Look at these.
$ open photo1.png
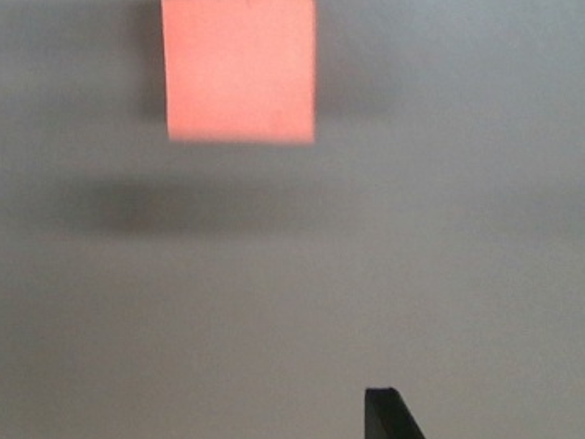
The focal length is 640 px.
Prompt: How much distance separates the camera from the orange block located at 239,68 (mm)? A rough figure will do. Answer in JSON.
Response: {"answer_mm": 270}

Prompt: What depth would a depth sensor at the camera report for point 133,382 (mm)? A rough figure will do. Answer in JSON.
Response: {"answer_mm": 391}

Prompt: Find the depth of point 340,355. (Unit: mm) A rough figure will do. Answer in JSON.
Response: {"answer_mm": 384}

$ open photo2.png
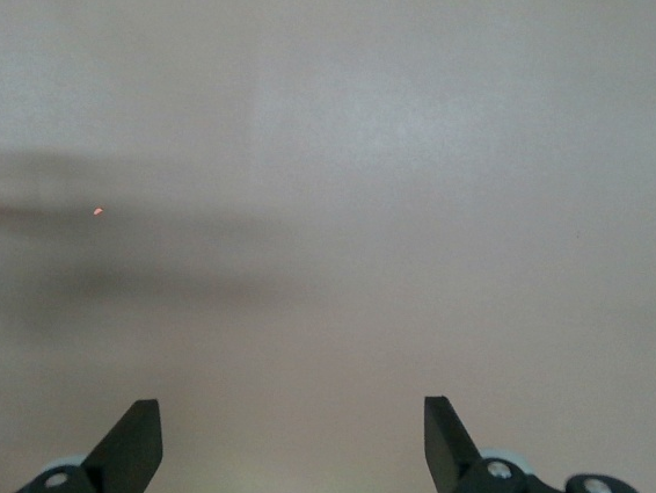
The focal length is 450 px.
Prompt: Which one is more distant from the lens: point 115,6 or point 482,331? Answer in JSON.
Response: {"answer": "point 482,331"}

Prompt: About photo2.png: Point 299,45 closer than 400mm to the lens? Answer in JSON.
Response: {"answer": false}

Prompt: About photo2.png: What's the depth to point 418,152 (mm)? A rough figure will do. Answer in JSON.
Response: {"answer_mm": 612}

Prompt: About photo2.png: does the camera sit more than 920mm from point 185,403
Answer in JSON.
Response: {"answer": false}

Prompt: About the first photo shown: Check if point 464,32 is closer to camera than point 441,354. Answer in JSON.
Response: {"answer": true}

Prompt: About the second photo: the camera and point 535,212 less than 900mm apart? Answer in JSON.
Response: {"answer": true}

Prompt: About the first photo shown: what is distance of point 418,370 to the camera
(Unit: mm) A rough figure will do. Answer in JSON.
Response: {"answer_mm": 387}

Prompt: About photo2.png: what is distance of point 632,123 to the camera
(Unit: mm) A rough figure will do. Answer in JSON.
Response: {"answer_mm": 611}

